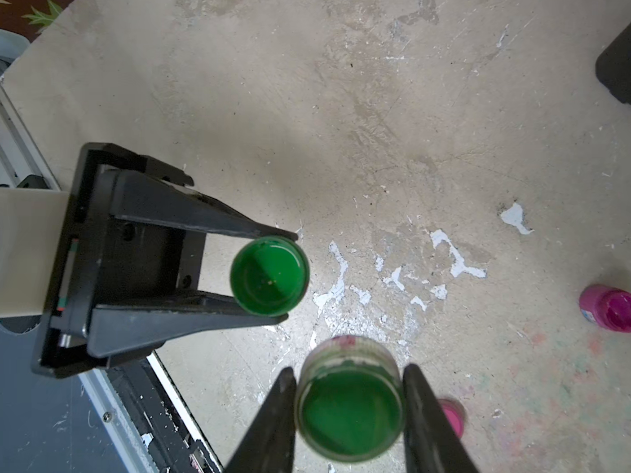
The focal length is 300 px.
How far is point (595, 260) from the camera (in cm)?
27.8
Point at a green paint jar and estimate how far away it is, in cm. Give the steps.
Location: (271, 263)
Opposite edges: (230, 276), (309, 276)
Span in the image = 309 - 230 = 79 px
Actual span: about 3.2 cm
Distance = focal length * actual span / span in the image = 300 * 3.2 / 79 = 12.2 cm
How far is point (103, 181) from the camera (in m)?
0.138
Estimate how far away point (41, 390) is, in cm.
35.4
